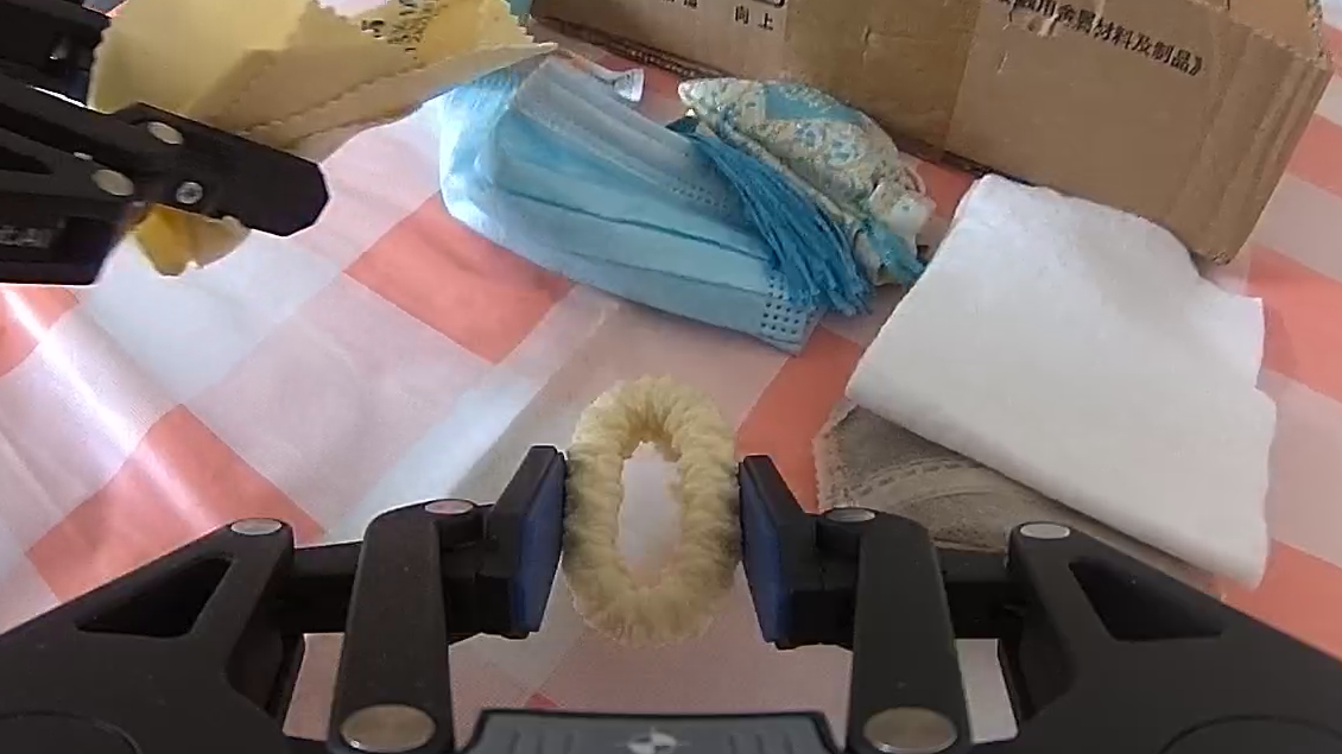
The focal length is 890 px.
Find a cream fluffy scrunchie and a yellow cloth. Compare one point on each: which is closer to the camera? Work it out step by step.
Cream fluffy scrunchie: pixel (612, 594), depth ≈ 12.6 cm
Yellow cloth: pixel (266, 48), depth ≈ 16.0 cm
Compare the depths: 12.6 < 16.0
Answer: cream fluffy scrunchie
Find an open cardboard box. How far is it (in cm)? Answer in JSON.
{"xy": [919, 13], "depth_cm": 22.9}
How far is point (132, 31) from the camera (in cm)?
15.3
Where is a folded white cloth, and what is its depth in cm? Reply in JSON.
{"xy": [1075, 331], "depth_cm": 18.3}
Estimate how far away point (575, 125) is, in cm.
21.2
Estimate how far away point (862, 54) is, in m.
0.247
